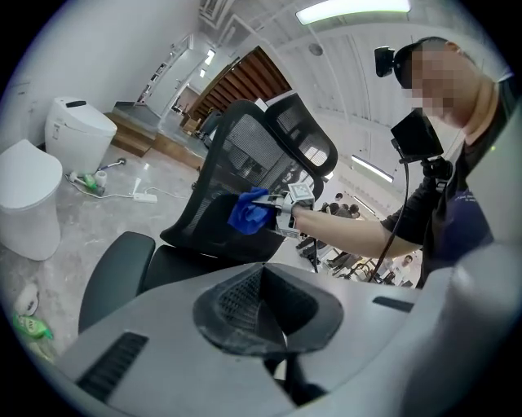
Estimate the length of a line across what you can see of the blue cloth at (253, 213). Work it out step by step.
Actual size: about 10.2 cm
Edges: (239, 198), (264, 224)
Size in the image = sqrt((264 - 239)^2 + (224 - 198)^2) = 36 px
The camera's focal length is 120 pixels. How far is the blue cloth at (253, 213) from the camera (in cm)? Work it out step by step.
Distance = focal length * actual size / size in the image = 120 * 10.2 / 36 = 34.0 cm
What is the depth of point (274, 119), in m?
0.359
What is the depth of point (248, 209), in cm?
34.7
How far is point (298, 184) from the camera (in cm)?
34.8
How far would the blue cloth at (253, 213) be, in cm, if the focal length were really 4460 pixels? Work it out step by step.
Distance = focal length * actual size / size in the image = 4460 * 10.2 / 36 = 1263.7 cm
